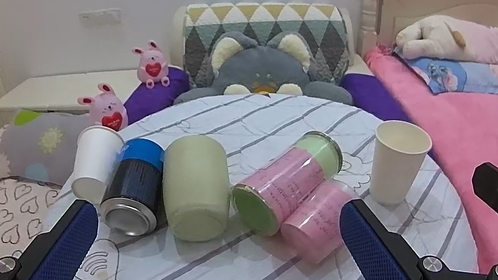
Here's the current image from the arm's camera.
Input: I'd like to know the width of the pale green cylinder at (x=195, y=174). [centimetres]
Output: I'd put it at 6.9 cm.
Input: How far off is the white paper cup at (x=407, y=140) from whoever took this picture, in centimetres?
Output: Its depth is about 30.1 cm.
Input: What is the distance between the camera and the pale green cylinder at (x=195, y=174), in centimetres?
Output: Looks like 29.5 cm.
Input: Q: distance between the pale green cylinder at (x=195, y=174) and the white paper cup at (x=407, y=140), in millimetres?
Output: 255 mm or so.
